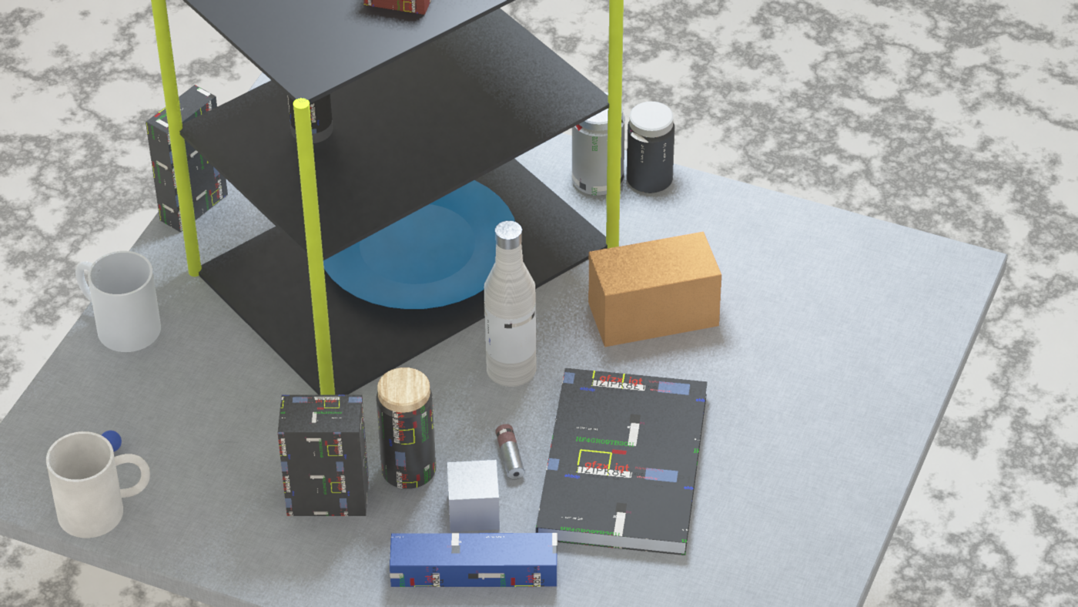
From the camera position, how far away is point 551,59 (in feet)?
10.956

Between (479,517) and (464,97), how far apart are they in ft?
1.709

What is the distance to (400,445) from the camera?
122.63 inches

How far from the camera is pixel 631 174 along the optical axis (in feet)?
11.513

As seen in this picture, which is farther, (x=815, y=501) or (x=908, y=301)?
(x=908, y=301)

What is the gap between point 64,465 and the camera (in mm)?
3130

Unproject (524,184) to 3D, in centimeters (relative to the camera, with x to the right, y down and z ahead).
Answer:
(-1.8, -15.3, 352.8)

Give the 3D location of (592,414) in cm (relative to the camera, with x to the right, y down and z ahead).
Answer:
(6.3, 13.0, 322.5)

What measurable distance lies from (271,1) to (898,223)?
5.694ft

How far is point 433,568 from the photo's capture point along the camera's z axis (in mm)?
3049

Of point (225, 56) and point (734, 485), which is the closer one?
point (734, 485)

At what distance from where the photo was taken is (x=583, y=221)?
347.9 centimetres

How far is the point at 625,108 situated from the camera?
4.733 metres

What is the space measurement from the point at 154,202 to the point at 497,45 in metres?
1.359

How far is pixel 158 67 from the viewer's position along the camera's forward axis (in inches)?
189.72

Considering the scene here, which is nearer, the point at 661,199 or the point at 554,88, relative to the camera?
the point at 554,88

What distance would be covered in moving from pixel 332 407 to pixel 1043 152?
1.947m

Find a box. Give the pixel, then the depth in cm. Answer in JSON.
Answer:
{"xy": [654, 289], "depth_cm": 328.2}
